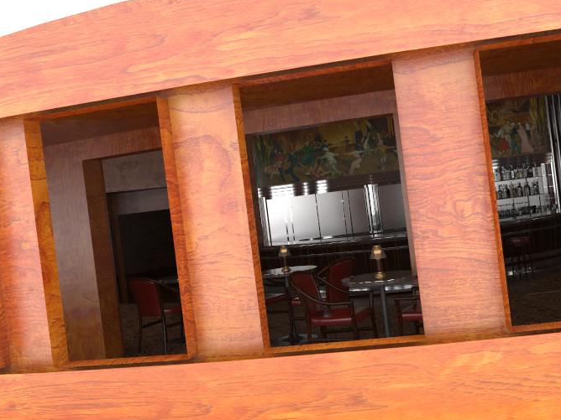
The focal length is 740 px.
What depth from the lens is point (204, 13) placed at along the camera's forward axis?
387 centimetres

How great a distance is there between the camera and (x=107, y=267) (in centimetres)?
742

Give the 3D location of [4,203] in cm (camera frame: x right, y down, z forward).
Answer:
(-167, -4, 450)

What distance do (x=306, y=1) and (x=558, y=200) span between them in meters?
13.3

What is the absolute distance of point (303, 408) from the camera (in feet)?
12.6

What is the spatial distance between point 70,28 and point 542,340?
9.70 feet

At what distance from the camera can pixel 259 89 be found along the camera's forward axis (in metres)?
5.47

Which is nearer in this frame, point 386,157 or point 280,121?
point 280,121

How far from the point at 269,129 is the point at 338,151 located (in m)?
9.35

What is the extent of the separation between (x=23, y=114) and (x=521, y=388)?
317cm

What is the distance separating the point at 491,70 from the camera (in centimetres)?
593

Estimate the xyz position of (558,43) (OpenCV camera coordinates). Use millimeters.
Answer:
(1883, -1134, 5067)

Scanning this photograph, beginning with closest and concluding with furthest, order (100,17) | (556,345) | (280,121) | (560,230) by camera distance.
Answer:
1. (556,345)
2. (280,121)
3. (100,17)
4. (560,230)

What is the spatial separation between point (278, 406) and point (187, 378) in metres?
0.51

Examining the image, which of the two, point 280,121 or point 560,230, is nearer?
point 280,121

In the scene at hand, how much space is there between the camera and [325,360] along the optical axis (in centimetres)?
381

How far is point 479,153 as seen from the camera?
3.87 metres

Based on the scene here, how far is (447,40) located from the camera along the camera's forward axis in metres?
3.67

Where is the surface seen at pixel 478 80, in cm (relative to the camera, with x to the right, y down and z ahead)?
(101, -66, 381)

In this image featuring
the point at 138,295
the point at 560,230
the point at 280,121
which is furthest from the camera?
the point at 560,230

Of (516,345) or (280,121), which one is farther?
(280,121)

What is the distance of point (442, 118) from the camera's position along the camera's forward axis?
3889 millimetres

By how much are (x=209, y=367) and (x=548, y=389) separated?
171 cm
